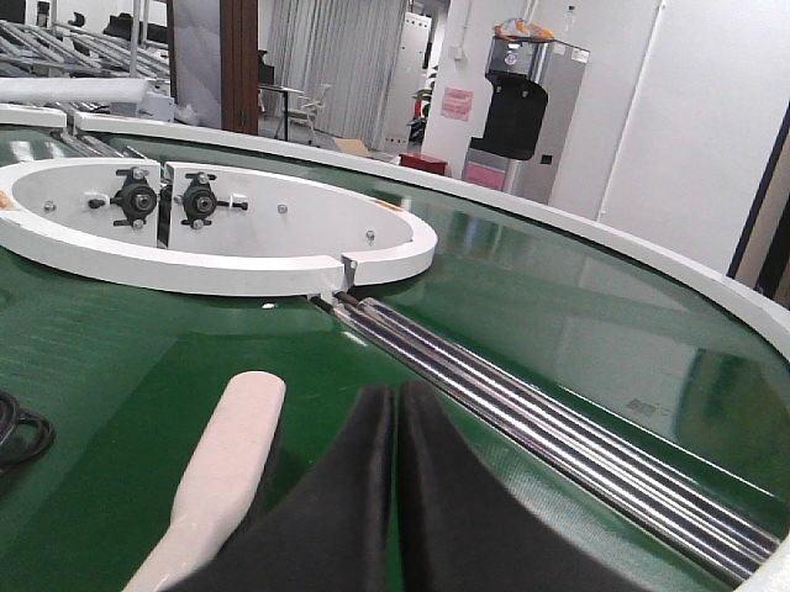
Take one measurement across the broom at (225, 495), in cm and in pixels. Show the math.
Physical span: about 3.9 cm
Edge pixels: (182, 474), (250, 508)
Span in the image = sqrt((250 - 182)^2 + (508 - 474)^2) = 76 px
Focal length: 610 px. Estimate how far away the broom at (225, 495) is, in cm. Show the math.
Depth = focal length * physical span / span in the image = 610 * 3.9 / 76 = 31.3 cm
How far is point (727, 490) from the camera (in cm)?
49.1
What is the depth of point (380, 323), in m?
0.678
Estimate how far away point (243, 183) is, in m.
1.168
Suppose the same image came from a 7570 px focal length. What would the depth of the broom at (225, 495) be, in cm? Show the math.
Depth = focal length * physical span / span in the image = 7570 * 3.9 / 76 = 388.5 cm
